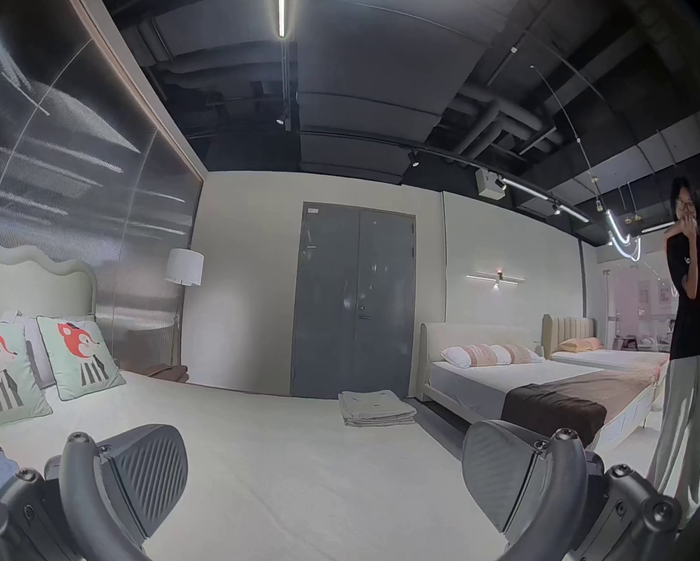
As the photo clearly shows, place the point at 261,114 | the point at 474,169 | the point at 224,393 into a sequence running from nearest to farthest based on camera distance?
the point at 224,393 < the point at 261,114 < the point at 474,169

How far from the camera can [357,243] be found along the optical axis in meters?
3.023

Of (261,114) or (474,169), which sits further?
(474,169)

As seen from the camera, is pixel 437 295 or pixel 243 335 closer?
pixel 243 335

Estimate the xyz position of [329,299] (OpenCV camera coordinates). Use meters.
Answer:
(-0.237, 0.222, 2.864)

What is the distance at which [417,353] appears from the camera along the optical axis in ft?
9.590

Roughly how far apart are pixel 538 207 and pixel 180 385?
16.837 feet

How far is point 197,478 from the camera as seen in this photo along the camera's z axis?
393 mm

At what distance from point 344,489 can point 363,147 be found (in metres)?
2.910

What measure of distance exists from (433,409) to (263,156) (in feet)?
12.433

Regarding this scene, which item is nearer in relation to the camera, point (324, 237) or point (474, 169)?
point (324, 237)

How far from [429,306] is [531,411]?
6.459ft

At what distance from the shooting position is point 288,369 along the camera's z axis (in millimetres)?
2656

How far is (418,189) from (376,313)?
5.976 ft

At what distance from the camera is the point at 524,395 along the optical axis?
4.132 ft

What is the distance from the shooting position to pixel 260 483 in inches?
17.45

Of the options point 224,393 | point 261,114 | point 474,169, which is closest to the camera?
point 224,393

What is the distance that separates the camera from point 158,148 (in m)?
1.708

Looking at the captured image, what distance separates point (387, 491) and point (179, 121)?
4.669 metres

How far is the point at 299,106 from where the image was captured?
1.936 metres

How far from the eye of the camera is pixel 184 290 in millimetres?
2539

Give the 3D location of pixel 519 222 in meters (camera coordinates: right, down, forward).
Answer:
(2.818, -1.005, 3.521)

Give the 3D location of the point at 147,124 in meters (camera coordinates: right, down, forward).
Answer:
(-1.738, -1.456, 1.444)
